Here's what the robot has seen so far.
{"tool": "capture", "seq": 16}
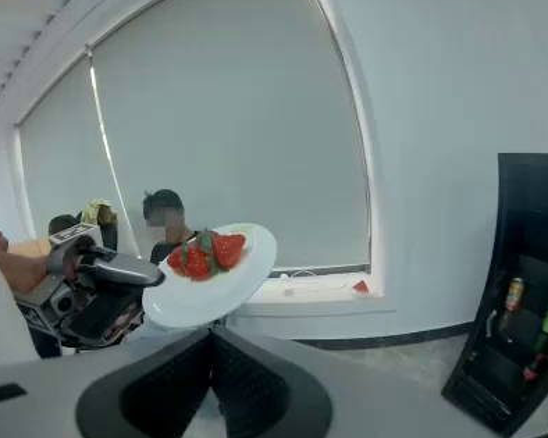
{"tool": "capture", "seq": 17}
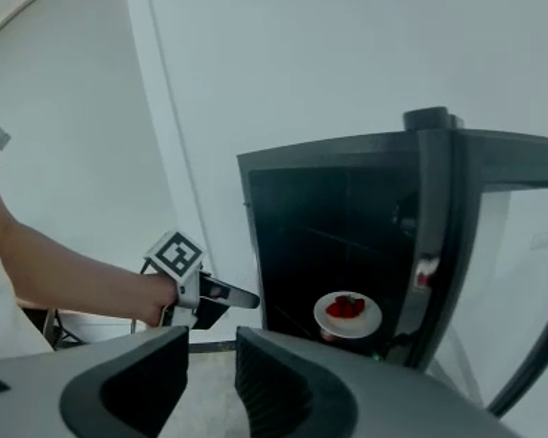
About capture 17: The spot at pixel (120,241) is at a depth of 91.6 centimetres.
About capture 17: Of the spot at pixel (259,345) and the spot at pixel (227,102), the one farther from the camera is the spot at pixel (227,102).
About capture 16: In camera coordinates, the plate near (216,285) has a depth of 18.9 centimetres.
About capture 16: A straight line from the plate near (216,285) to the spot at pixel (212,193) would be 108.9 centimetres long.
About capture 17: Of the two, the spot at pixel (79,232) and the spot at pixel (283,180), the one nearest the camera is the spot at pixel (283,180).
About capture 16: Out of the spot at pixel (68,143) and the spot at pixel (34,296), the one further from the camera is the spot at pixel (68,143).
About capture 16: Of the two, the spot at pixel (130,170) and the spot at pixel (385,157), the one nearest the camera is the spot at pixel (385,157).
